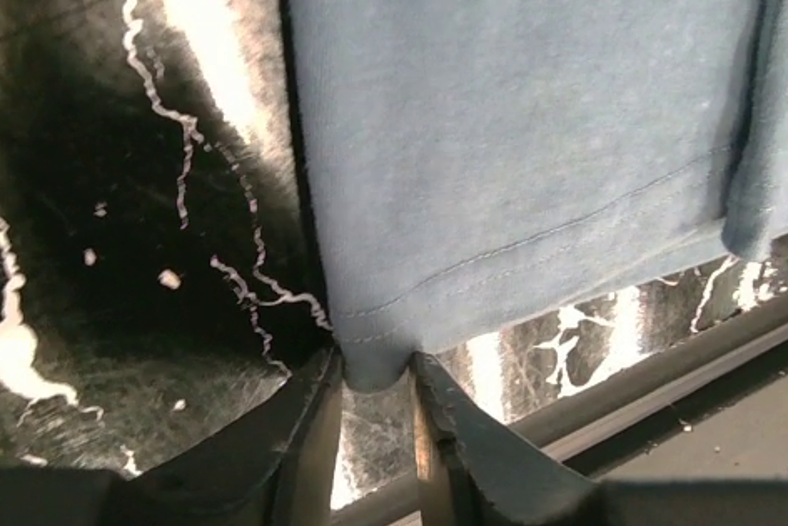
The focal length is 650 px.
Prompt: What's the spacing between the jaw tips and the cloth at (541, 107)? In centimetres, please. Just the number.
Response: 6.9

